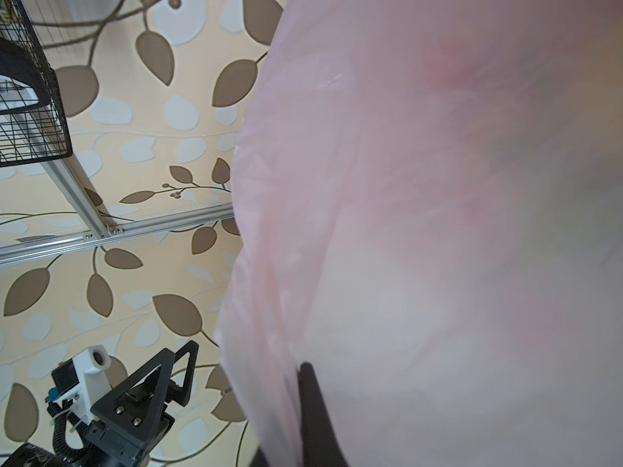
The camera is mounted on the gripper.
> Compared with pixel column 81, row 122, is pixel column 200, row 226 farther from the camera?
yes
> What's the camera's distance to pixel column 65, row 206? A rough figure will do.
57 centimeters
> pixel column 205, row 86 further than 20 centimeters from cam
yes
